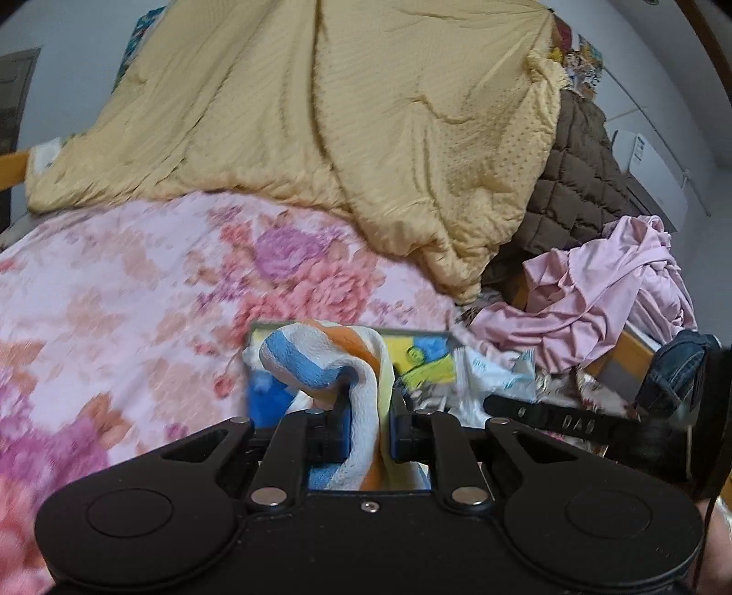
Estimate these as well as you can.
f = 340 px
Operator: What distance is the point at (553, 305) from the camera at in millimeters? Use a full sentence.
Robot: The depth of the point at (553, 305) is 579 millimetres.
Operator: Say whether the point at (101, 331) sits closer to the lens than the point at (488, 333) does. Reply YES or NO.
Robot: YES.
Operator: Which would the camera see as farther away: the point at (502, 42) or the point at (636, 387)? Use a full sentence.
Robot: Between the point at (502, 42) and the point at (636, 387), the one lying at greater depth is the point at (502, 42).
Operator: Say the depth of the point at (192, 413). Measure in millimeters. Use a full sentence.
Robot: The camera sees the point at (192, 413) at a depth of 307 millimetres.
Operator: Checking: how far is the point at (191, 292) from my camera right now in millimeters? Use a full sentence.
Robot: The z-distance from the camera to the point at (191, 292) is 445 millimetres.
